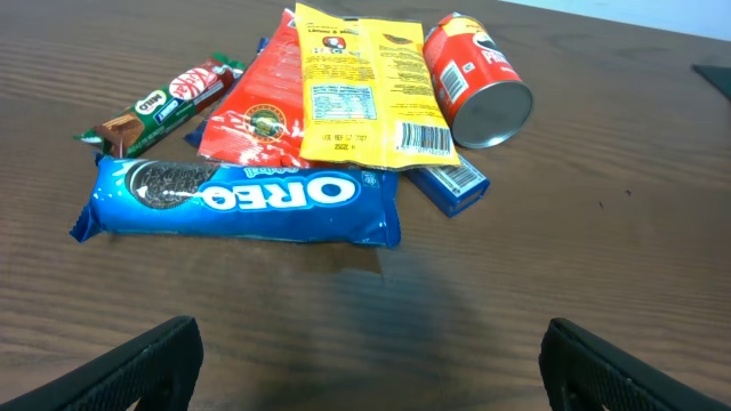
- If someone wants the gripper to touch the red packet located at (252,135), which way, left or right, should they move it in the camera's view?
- Left
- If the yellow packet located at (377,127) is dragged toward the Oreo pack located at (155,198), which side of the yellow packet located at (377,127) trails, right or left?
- Right
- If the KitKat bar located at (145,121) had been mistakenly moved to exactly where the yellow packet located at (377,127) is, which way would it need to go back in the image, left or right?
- Left
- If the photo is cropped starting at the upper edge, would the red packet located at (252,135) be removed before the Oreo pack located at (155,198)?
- Yes
